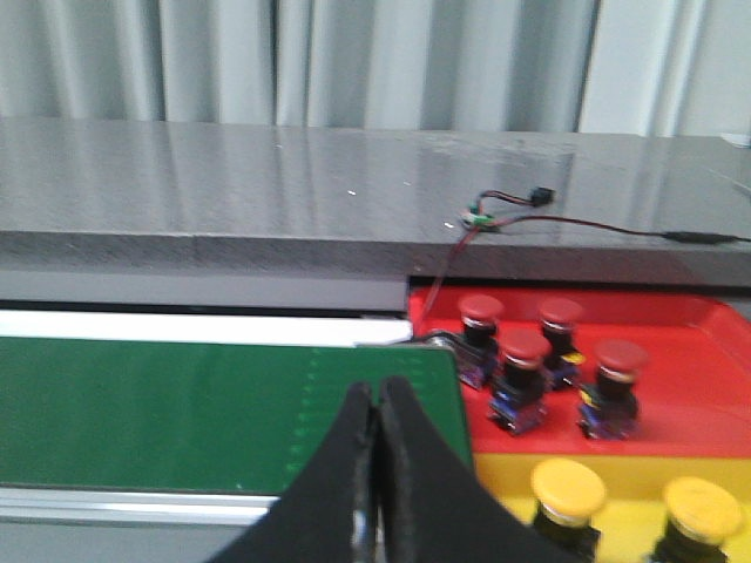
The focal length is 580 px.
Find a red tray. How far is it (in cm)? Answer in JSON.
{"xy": [692, 392], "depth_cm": 50.9}
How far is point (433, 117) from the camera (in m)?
1.190
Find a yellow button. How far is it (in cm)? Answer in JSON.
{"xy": [705, 510], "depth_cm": 29.4}
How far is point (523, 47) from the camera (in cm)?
113.7
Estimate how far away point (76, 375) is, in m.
0.403
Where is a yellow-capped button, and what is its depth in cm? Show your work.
Position in the image: (569, 489)
Opposite edges: (546, 513), (585, 466)
Span in pixels = √((585 - 546)² + (513 - 466)²) = 61 px
Real span ≈ 3.4 cm
Distance = focal length × real span / span in pixels = 580 × 3.4 / 61 = 32.3 cm
